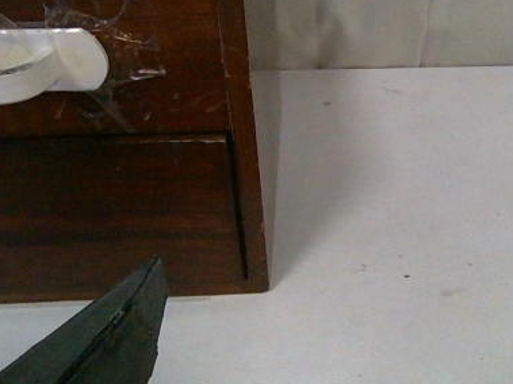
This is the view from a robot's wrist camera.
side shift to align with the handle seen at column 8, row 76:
left: 14.0 cm
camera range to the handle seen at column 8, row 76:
21.7 cm
